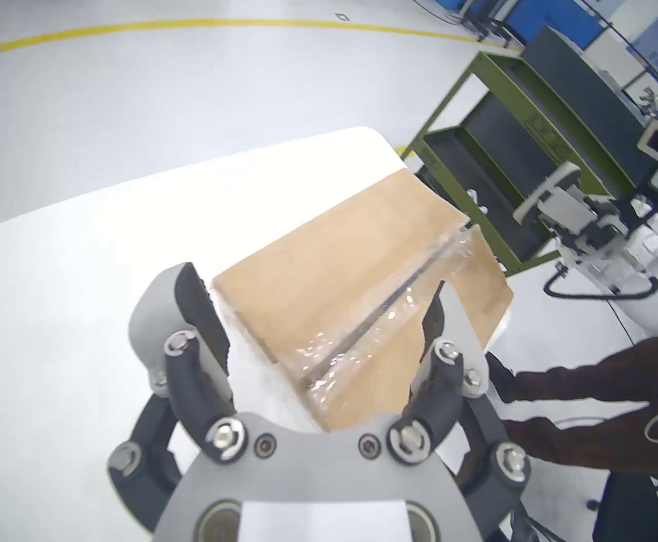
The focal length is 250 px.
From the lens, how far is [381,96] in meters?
1.840

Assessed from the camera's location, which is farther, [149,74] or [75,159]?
[149,74]

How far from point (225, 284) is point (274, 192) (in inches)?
12.04

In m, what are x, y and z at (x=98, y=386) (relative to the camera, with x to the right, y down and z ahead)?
(-0.273, 0.140, 0.286)

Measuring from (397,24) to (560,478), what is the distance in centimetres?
407.8

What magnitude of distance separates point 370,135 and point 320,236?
1.601ft

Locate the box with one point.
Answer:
[329, 256]

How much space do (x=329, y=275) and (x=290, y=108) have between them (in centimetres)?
161.5

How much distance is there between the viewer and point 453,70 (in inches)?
96.62

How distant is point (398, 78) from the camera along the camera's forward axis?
202.4 centimetres

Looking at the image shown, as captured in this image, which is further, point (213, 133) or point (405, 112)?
point (405, 112)

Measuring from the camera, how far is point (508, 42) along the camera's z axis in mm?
3494

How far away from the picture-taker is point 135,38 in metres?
1.327

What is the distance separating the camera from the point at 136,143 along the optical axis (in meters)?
1.096

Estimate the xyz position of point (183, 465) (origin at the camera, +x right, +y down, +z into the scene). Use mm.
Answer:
(-166, 234, 284)

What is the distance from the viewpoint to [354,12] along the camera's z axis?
2293 millimetres

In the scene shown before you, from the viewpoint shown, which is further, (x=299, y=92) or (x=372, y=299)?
(x=299, y=92)

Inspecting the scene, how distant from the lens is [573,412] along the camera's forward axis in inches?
50.35
